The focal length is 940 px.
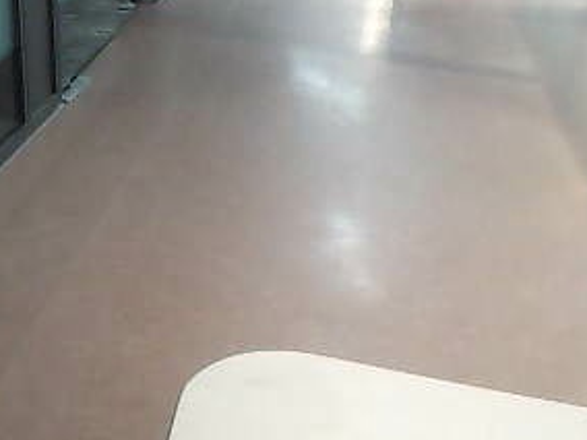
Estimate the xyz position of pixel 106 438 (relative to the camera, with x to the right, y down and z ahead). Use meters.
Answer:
(-0.313, 0.366, 1.536)

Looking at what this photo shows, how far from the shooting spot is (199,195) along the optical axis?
2.45m

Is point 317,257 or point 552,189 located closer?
point 317,257

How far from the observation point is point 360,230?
2344 mm

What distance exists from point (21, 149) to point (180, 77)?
0.86 meters

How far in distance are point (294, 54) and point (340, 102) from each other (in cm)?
54.2

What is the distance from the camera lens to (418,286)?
2.11 metres

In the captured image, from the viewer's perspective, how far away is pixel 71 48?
3165mm

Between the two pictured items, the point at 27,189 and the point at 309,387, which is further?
the point at 27,189

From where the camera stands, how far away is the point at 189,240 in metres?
2.21

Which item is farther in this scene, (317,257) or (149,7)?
(149,7)

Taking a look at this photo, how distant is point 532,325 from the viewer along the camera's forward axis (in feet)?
6.57

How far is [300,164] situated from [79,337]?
1077 mm

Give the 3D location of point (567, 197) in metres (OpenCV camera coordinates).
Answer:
(0.761, -0.061, 2.657)

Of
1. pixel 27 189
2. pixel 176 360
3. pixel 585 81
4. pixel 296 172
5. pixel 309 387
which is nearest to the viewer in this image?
pixel 309 387

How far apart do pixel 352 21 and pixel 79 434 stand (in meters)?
3.00

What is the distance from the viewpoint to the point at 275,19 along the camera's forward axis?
4.11 m

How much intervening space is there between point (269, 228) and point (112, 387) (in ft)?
2.47

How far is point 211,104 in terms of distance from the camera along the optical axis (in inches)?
121.41

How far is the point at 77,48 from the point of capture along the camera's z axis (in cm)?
325.6

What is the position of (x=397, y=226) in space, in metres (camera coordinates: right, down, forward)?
(0.264, 0.017, 2.388)

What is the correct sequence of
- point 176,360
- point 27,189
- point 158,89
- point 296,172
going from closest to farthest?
1. point 176,360
2. point 27,189
3. point 296,172
4. point 158,89

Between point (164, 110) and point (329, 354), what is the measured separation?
140.9 cm
